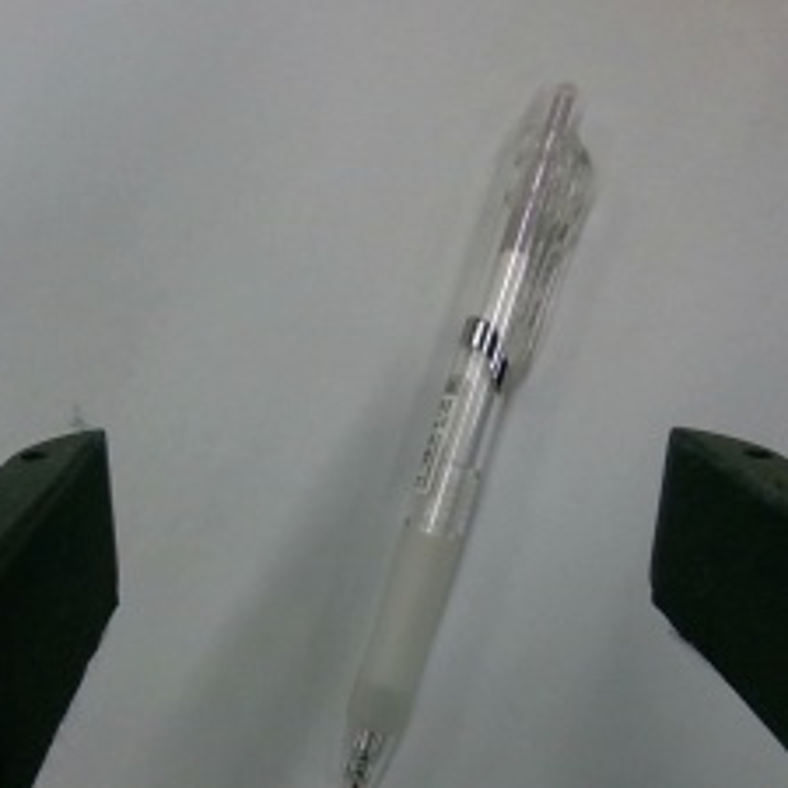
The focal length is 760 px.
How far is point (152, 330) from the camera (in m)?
0.167
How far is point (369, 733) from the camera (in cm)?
14.5
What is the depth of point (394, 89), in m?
0.169
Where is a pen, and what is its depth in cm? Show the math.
Position in the image: (544, 194)
Opposite edges: (346, 751), (577, 97)
Apparent size = √((577 - 346)² + (751 - 97)²) = 694 px
Real size ≈ 14.4 cm
Depth = focal length · real size / apparent size = 760 · 14.4 / 694 = 15.8 cm
